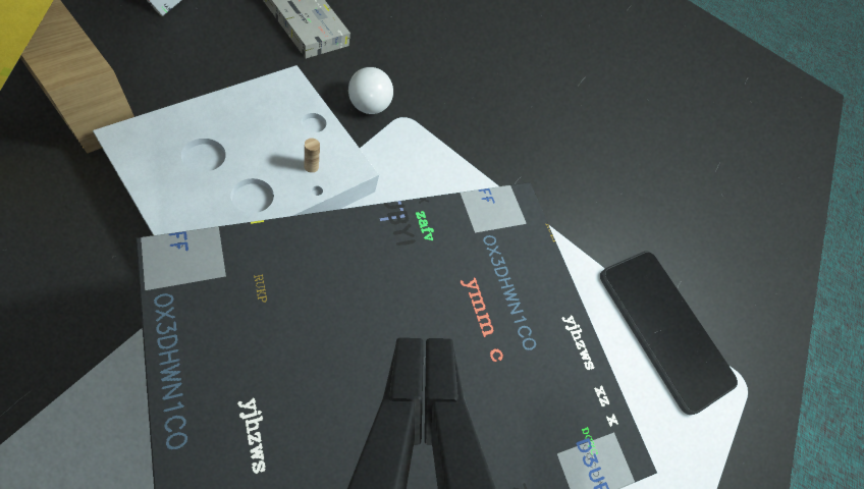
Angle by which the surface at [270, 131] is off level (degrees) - 0°
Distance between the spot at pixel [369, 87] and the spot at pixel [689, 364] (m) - 0.38 m
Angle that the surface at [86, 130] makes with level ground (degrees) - 90°
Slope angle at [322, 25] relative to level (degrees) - 0°
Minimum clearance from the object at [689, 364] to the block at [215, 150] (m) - 0.22 m
